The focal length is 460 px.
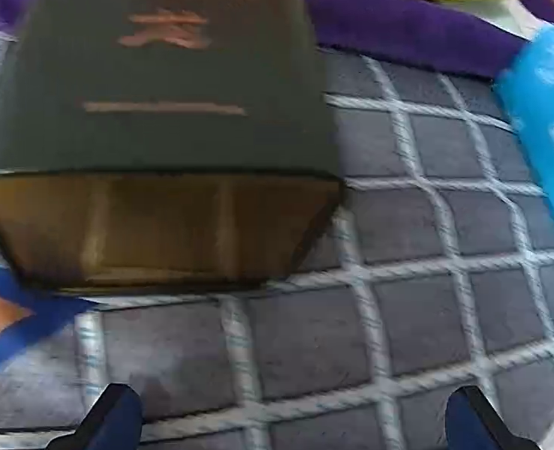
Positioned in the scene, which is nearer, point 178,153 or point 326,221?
point 178,153

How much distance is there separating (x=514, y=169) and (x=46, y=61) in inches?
8.04

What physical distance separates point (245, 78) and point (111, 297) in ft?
0.24

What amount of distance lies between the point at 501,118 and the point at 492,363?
0.453 ft

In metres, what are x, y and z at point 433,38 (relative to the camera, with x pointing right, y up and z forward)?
(0.075, 0.092, 0.203)

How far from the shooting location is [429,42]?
20.5 cm

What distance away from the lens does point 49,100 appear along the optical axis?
0.08m

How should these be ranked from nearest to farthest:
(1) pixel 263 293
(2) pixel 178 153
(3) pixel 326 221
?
(2) pixel 178 153
(3) pixel 326 221
(1) pixel 263 293

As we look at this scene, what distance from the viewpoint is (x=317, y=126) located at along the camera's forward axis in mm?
95

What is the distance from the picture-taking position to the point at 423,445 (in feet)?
0.42

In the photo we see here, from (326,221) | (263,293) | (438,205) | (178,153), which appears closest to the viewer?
(178,153)

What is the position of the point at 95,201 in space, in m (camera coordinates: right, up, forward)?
(-0.035, 0.005, 0.085)

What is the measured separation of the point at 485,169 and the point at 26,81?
0.19 meters

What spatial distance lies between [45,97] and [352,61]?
0.16 m

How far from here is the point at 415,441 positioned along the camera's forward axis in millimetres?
128

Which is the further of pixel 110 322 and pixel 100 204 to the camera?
pixel 110 322

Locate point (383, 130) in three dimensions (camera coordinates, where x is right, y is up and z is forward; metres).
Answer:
(0.045, 0.041, 0.190)

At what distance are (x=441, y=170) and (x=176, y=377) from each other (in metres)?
0.14

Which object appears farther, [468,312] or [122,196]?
[468,312]

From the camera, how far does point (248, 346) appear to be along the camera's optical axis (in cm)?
13.0

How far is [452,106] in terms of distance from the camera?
0.21m

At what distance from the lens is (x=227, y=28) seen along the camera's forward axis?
0.338 ft

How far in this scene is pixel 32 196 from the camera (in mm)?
80
